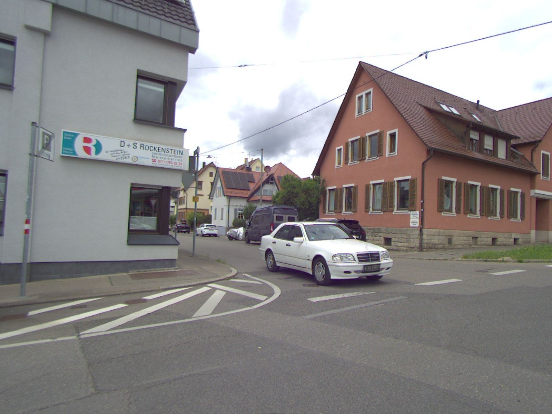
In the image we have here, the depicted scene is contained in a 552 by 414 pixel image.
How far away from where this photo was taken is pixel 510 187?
1978 cm

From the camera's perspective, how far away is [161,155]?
31.2ft

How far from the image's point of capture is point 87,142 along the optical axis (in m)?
8.57

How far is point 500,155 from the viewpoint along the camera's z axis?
63.5 feet

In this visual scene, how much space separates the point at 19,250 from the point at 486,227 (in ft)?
66.4

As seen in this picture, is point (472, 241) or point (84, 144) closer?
point (84, 144)

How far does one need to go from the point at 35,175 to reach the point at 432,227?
50.3 ft

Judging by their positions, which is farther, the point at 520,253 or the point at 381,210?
the point at 381,210

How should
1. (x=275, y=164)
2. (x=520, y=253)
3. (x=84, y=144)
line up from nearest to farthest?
(x=84, y=144), (x=520, y=253), (x=275, y=164)

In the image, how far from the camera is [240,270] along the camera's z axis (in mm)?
10173

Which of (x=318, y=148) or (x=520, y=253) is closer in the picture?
(x=520, y=253)

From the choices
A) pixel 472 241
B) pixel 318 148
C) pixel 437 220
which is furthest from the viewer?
pixel 318 148

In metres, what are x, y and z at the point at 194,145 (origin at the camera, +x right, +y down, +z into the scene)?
(-3.22, -2.32, 13.43)

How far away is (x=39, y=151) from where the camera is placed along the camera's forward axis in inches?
271

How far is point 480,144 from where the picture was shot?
720 inches

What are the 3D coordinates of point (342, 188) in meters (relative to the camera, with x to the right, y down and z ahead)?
(4.18, -1.09, 21.44)

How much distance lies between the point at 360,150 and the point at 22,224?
16.9 metres

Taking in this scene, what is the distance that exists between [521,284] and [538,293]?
3.79 ft

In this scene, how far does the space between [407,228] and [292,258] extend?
32.0 ft

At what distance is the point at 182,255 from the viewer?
13.4 metres

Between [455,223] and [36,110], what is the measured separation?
57.3 feet

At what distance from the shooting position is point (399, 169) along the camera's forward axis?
1709cm

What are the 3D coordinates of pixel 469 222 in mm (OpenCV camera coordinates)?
(10064, 760, 17574)
